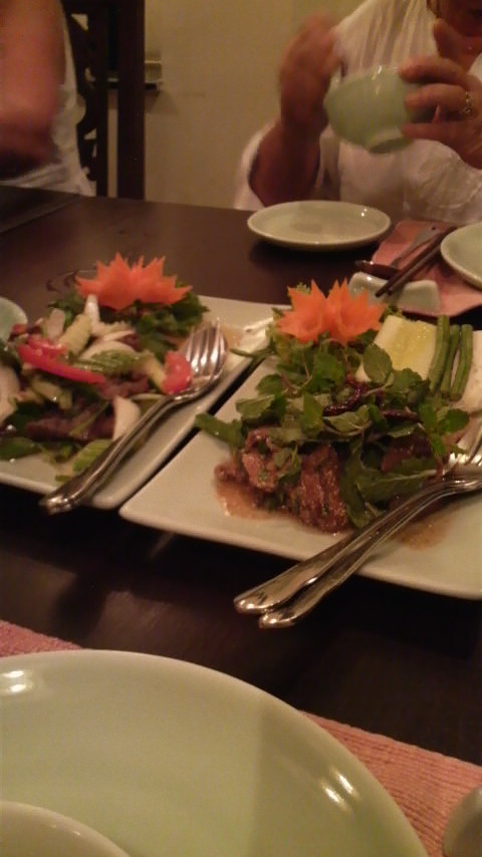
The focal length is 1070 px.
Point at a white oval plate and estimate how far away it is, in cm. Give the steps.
Location: (319, 224)
Opposite edges: (248, 224), (389, 225)
Size in the image = √((389 - 248)² + (225 - 224)²) = 141 px
Physical size ≈ 16.2 cm
Distance from the camera = focal length × physical size / size in the image = 1070 × 16.2 / 141 = 122.9 cm
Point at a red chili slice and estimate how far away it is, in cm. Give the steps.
Location: (57, 366)
Opposite edges: (17, 351), (102, 382)
Size in the image = √((102 - 17)² + (382 - 351)²) = 90 px
Physical size ≈ 6.7 cm
Distance from the camera = focal length × physical size / size in the image = 1070 × 6.7 / 90 = 79.7 cm
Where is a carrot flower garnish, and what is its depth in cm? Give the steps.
Location: (132, 284)
Opposite edges: (75, 282), (190, 286)
Size in the image = √((190 - 75)² + (286 - 282)²) = 115 px
Physical size ≈ 9.9 cm
Distance from the camera = focal length × physical size / size in the image = 1070 × 9.9 / 115 = 92.1 cm
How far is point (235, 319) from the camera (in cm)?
96.5
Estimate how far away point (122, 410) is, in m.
0.783
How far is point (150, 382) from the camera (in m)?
0.839
